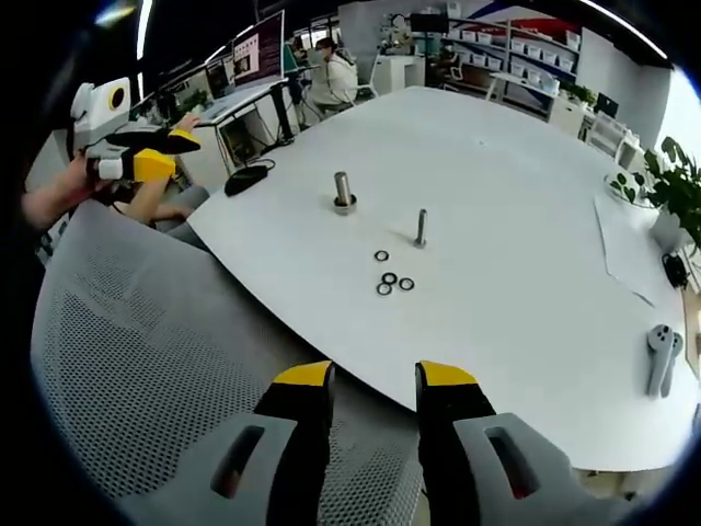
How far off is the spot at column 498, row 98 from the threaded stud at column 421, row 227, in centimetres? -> 527.8 cm
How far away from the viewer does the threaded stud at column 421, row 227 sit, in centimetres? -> 27.9 cm
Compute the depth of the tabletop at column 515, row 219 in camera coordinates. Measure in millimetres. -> 317 mm
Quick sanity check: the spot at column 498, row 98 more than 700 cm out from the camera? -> no
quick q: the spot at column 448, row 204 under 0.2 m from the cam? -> no
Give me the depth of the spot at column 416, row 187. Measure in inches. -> 15.0 in
